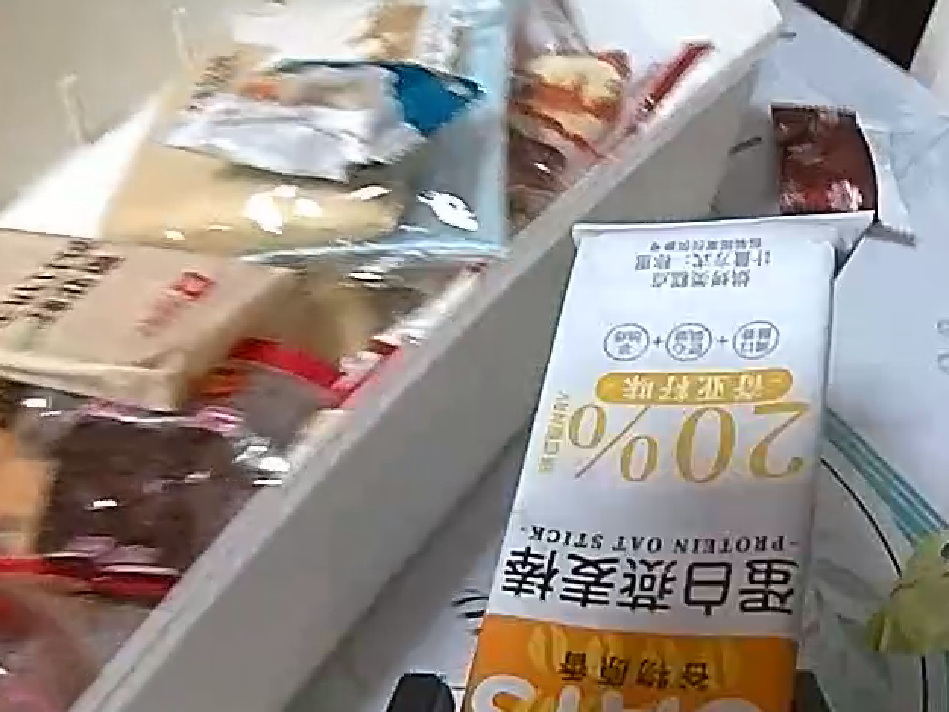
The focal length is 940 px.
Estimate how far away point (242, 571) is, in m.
0.153
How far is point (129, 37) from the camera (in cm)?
32.1
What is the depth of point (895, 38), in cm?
62.0
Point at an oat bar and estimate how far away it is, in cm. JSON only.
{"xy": [661, 532], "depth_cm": 12.1}
